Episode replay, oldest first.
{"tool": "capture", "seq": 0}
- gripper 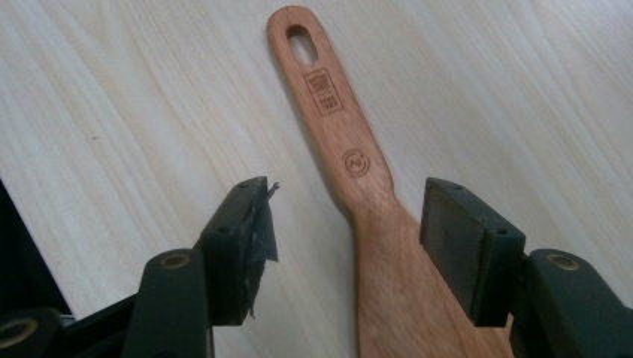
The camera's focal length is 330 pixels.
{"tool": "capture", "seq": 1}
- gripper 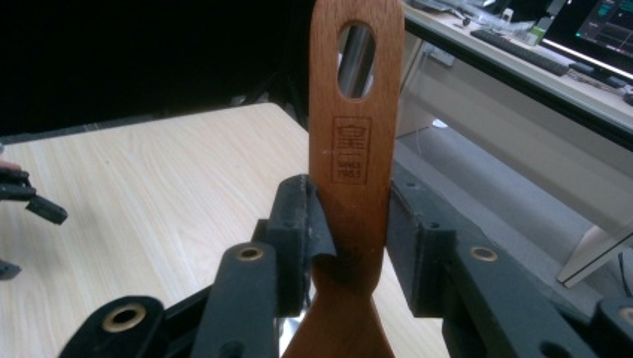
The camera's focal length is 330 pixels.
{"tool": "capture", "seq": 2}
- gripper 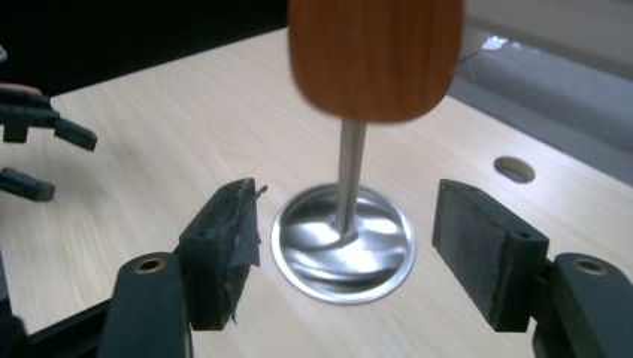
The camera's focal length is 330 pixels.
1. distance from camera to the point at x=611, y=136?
Its depth is about 156.2 centimetres.
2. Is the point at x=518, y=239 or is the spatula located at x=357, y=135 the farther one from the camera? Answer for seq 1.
The point at x=518, y=239 is the farther one.
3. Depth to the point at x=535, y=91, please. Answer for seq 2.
Looks like 181.9 centimetres.
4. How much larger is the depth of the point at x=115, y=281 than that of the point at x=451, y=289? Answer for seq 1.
Depth difference is 33.0 centimetres.
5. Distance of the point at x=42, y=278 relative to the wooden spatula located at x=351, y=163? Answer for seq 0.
Best guess: 14.0 centimetres.
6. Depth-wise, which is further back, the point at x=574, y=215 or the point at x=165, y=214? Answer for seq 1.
The point at x=574, y=215, I'd say.
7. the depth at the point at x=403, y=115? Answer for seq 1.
204.3 centimetres.
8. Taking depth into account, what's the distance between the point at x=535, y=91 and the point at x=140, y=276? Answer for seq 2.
Around 222.9 centimetres.
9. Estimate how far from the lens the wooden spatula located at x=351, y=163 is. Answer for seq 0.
Its depth is about 14.7 centimetres.
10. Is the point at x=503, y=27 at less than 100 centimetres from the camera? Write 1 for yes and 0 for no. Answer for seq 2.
0
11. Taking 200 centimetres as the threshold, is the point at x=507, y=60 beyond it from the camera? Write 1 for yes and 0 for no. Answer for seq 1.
0
